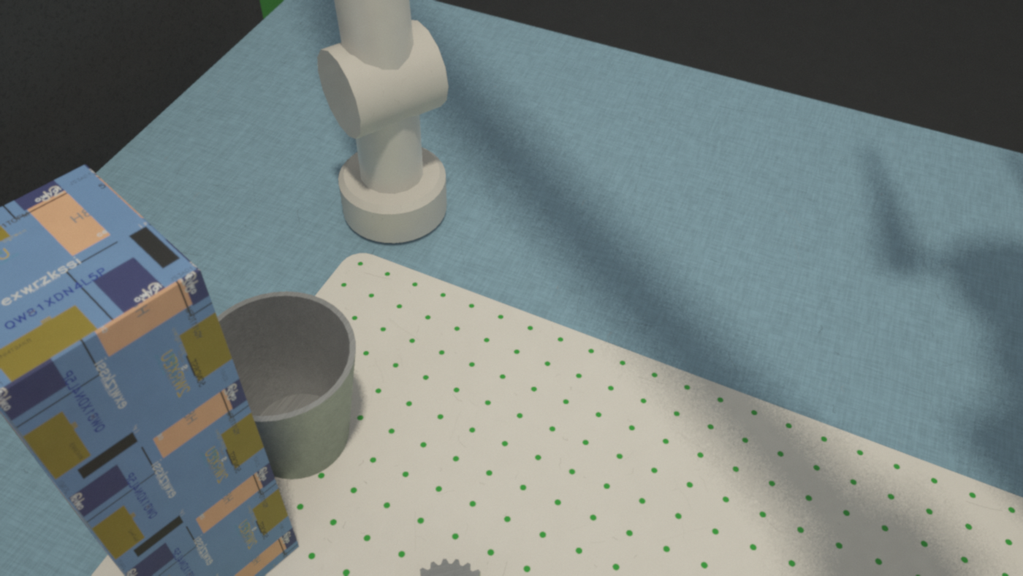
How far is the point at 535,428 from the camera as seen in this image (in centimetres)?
50.5

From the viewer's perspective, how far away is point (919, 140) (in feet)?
2.258

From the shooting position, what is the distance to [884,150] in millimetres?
679

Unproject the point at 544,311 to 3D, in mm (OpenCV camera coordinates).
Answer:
(21, 15, 565)

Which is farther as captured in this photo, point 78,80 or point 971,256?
point 78,80

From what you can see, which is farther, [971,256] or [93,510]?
[971,256]

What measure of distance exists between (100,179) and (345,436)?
0.695 feet

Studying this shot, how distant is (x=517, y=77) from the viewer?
725 mm

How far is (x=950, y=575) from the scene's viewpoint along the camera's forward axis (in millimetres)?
455

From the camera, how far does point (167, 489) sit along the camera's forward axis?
344mm

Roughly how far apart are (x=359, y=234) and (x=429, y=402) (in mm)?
144

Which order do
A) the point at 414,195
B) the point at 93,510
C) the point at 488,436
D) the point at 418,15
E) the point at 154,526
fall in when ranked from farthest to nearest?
the point at 418,15
the point at 414,195
the point at 488,436
the point at 154,526
the point at 93,510

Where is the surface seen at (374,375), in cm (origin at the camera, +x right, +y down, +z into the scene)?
(-8.2, 5.2, 52.5)

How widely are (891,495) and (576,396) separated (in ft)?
0.593

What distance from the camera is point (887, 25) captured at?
8.169ft

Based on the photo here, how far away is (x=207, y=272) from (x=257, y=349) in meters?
0.125

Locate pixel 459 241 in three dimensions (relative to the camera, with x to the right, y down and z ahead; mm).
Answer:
(-35, -32, 603)

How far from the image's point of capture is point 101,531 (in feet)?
1.078

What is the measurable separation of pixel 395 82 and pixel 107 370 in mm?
278

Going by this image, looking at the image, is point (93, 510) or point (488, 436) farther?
point (488, 436)

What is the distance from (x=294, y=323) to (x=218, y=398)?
14.0cm

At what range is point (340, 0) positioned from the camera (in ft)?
1.587

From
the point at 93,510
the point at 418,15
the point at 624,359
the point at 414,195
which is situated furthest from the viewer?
the point at 418,15
